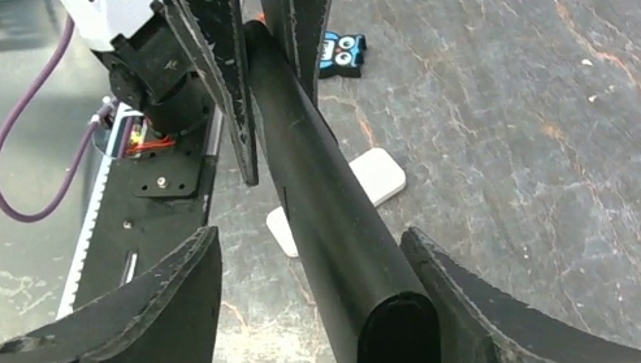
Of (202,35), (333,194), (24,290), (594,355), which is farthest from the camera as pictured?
(24,290)

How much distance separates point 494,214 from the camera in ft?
1.656

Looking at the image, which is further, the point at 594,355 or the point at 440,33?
the point at 440,33

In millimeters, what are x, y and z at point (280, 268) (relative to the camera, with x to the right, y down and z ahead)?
(-37, 78, 510)

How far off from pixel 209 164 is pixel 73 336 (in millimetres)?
510

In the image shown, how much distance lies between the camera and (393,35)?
0.634m

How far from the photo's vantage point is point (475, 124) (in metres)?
0.556

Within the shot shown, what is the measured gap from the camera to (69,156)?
61.4cm

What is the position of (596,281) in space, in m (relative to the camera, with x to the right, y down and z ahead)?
(0.226, 0.082, 0.461)

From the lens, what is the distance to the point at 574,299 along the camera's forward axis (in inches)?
17.97

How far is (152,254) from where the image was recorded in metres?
0.534

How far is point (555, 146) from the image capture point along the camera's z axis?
0.530 meters

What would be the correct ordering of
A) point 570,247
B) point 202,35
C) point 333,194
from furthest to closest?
point 570,247 > point 202,35 > point 333,194

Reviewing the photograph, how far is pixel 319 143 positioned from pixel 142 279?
5.1 cm

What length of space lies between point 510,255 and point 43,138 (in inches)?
20.21

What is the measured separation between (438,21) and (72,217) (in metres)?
0.449

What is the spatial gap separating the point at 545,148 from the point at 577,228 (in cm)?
8.4

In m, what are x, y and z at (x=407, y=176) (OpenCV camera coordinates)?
(0.083, -0.005, 0.539)

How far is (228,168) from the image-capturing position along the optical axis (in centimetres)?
57.7

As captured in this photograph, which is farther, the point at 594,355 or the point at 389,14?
the point at 389,14

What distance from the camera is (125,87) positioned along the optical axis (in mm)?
498

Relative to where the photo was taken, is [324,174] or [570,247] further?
[570,247]

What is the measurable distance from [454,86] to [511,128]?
0.076m
